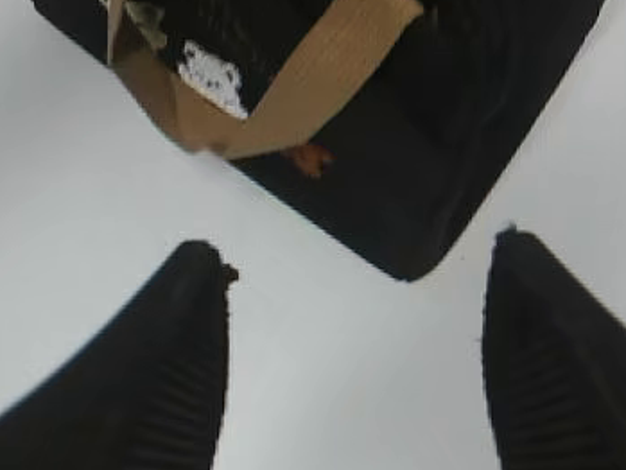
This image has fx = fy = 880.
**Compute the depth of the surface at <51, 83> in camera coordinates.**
47.9 centimetres

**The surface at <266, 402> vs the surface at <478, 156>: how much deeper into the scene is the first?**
9.3 centimetres

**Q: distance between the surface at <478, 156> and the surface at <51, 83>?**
24.7 centimetres

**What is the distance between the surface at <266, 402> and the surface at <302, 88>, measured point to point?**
17.6 centimetres

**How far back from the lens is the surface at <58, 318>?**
46.2 centimetres

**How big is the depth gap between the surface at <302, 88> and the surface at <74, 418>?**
26.4 centimetres

